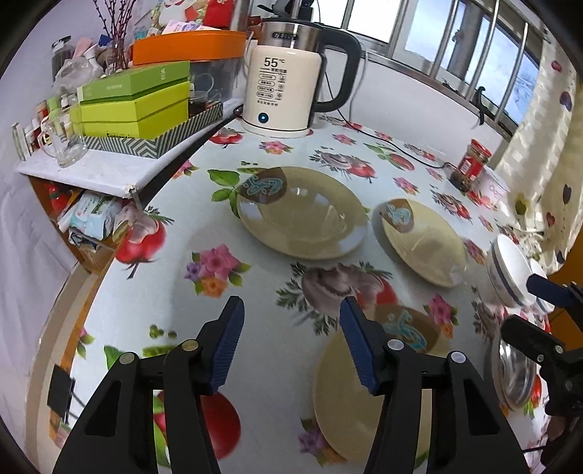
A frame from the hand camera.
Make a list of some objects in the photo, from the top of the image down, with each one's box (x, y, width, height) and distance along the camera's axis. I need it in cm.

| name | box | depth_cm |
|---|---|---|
| white electric kettle | [242, 17, 120, 121] | 28.5 |
| green box | [83, 100, 105, 39] | 29.1 |
| beige plate | [237, 167, 131, 92] | 25.6 |
| beige plate | [382, 199, 86, 88] | 26.8 |
| beige plate | [313, 304, 136, 160] | 12.9 |

